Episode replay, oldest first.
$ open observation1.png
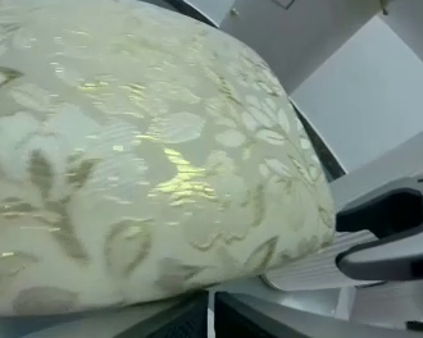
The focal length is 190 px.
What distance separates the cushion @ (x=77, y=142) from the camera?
81mm.
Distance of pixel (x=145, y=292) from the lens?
79mm.
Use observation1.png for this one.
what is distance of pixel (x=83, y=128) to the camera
85mm.
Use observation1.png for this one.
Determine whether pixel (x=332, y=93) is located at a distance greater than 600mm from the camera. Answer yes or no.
Yes.
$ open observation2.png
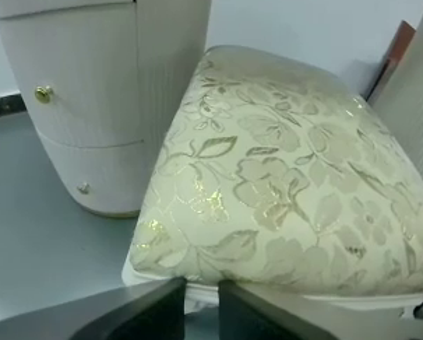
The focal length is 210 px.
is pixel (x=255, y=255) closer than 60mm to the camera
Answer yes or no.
No.
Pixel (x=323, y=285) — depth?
110mm.
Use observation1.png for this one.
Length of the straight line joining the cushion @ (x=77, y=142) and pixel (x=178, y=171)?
52mm.
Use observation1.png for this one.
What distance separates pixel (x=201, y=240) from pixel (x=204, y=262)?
12mm.
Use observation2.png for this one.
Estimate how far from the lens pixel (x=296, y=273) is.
108mm.
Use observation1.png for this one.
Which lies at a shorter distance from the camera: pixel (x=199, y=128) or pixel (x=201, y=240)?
Pixel (x=201, y=240).
